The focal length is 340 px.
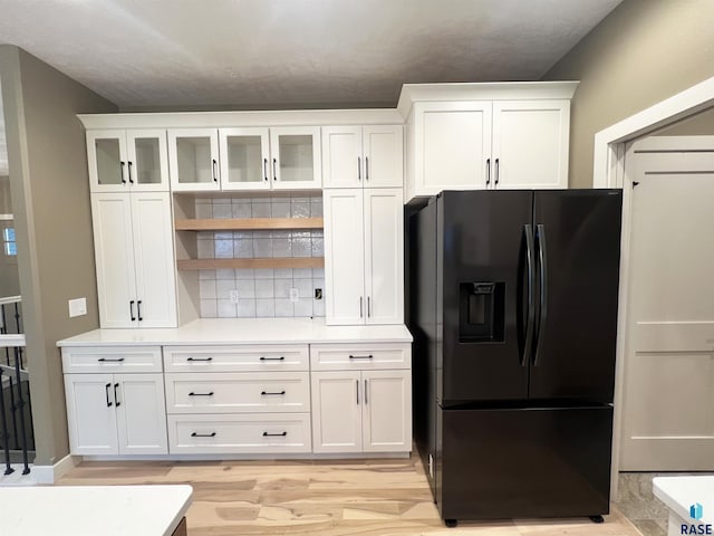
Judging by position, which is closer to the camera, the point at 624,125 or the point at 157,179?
the point at 624,125

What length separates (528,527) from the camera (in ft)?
6.23

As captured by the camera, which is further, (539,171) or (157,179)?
(157,179)

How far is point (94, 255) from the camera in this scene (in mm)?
2627

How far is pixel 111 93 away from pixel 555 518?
14.0 feet

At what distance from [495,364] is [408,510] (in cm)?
104

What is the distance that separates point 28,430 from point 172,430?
75.4 inches

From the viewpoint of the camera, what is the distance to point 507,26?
197 centimetres

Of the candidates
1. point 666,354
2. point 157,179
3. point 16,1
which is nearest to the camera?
point 16,1

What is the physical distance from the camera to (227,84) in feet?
8.48

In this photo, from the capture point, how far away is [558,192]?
1.76 m

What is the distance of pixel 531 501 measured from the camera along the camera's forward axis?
1.88m

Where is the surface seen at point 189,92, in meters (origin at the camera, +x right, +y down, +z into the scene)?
(-1.34, -1.40, 2.70)

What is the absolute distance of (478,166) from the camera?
2215 mm

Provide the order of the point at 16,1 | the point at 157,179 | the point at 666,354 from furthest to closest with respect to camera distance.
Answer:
the point at 157,179
the point at 666,354
the point at 16,1

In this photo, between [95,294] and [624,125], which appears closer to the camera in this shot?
[624,125]

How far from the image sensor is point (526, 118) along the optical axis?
2.20 metres

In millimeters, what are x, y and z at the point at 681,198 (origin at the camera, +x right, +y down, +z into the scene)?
(2052, -441, 2143)

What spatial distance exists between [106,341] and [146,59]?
75.5 inches

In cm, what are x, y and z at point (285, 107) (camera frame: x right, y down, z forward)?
(-62, -139, 294)

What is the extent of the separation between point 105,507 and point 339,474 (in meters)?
1.77

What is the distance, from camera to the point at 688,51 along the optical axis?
4.78 ft

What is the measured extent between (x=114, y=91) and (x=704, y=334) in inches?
180
